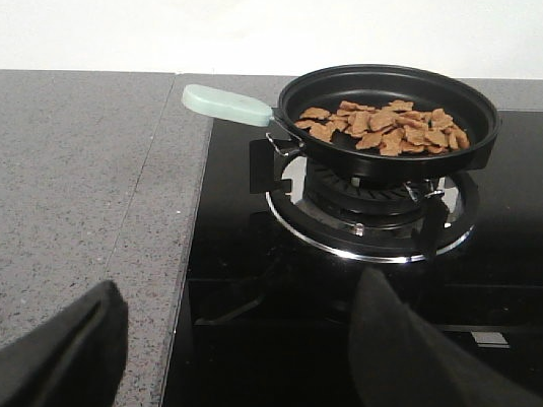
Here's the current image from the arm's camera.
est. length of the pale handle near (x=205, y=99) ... 6.2 cm
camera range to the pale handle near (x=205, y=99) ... 32.7 cm
